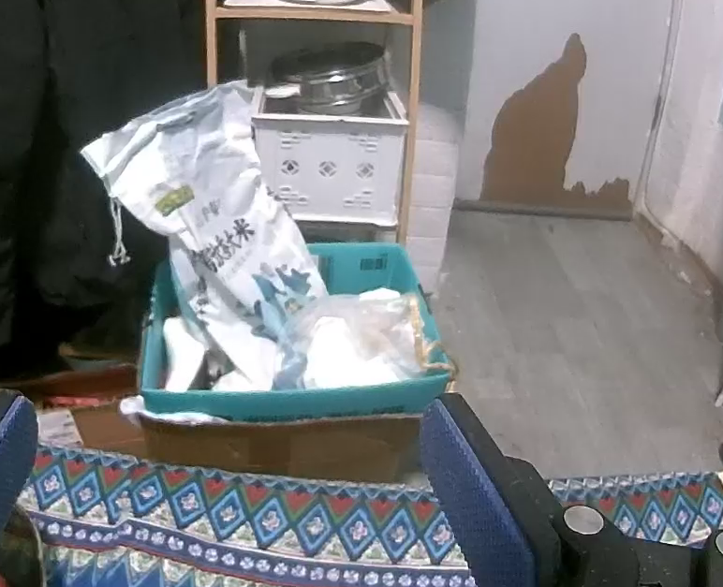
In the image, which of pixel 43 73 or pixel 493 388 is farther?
pixel 493 388

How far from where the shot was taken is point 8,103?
1.729ft

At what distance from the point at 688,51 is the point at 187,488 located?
1798 millimetres

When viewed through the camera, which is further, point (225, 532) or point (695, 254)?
point (695, 254)

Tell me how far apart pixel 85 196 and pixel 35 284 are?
6.81 inches

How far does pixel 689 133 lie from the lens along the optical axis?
1567mm

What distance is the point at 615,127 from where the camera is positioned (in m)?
1.688

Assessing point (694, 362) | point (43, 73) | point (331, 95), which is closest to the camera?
point (43, 73)

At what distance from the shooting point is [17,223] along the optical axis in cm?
63.1

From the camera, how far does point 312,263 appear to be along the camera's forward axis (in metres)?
0.792

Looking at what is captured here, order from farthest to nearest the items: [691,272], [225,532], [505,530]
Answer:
[691,272] > [225,532] > [505,530]

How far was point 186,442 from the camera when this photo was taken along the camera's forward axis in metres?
0.640

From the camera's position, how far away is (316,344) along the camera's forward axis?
0.677 m

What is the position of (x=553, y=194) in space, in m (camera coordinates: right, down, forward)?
(0.642, -0.308, 1.812)

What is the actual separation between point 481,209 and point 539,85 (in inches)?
17.09

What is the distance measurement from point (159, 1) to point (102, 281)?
15.87 inches

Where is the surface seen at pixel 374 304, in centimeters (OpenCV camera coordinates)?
(1.4, 1.2, 64.1)

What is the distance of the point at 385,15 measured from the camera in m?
0.742

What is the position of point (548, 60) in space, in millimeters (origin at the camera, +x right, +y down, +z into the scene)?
(580, -660, 1551)

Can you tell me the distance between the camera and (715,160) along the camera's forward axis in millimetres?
1495

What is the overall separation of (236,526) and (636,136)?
5.777ft

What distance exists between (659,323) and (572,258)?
0.337 m

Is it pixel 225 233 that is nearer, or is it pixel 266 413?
pixel 266 413
